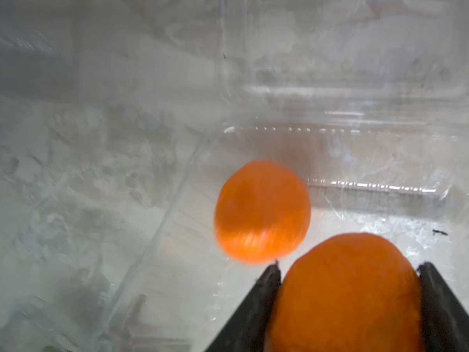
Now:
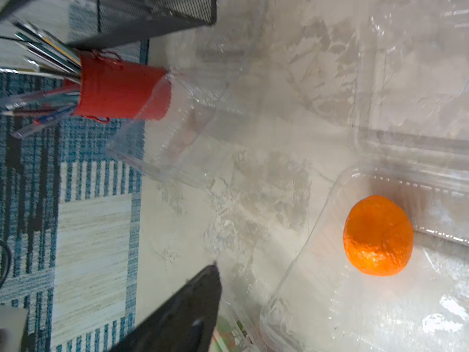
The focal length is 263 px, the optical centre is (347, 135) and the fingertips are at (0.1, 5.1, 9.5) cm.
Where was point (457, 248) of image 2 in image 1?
[362, 195]
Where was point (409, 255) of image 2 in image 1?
[307, 220]
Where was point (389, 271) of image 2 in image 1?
[281, 251]
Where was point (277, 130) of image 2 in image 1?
[114, 74]
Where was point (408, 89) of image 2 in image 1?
[294, 4]
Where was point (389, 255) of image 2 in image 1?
[278, 231]
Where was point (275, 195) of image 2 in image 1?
[125, 166]
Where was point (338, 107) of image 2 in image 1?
[203, 33]
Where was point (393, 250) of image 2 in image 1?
[282, 224]
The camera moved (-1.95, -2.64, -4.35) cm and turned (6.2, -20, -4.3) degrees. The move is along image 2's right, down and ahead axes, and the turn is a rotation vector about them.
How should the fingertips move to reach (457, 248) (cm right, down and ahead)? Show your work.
Match in image 1: (362, 195)
Lens distortion: small, but non-square pixels can throw off triangulation
Depth: about 21.4 cm
Right of the camera: about 9.0 cm
Down from the camera: about 8.6 cm
From the fingertips = (right, down, depth) - fingertips = (9.0, 8.6, 21.4) - (0.1, 5.1, 9.5) = (8.9, 3.5, 11.9) cm
Between the fingers? no
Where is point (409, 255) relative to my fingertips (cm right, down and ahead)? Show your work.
Match in image 1: (307, 220)
Lens distortion: small, but non-square pixels can throw off triangulation
Depth: about 20.9 cm
Right of the camera: about 5.0 cm
Down from the camera: about 8.9 cm
From the fingertips = (right, down, depth) - fingertips = (5.0, 8.9, 20.9) - (0.1, 5.1, 9.5) = (4.9, 3.8, 11.4) cm
Between the fingers? no
